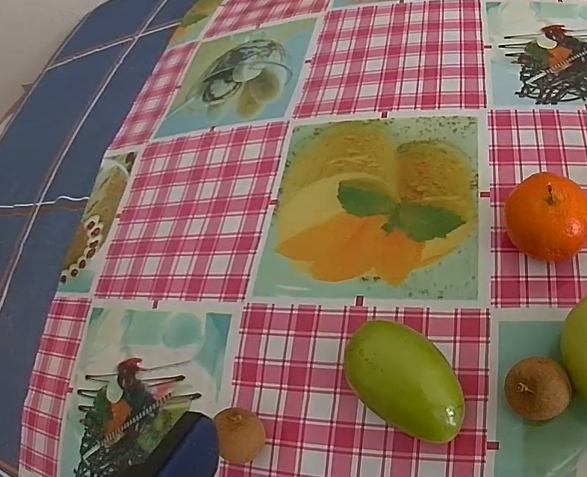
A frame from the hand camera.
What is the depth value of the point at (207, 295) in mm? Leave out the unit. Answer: 246
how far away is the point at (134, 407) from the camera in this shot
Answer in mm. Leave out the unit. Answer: 231
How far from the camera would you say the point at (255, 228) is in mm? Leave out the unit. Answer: 258
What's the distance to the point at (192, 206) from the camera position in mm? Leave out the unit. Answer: 288
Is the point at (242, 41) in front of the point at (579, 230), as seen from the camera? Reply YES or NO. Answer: NO
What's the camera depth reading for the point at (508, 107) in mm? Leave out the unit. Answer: 237
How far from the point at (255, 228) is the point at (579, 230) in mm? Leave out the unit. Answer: 168
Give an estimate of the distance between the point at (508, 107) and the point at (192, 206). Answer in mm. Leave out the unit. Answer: 201
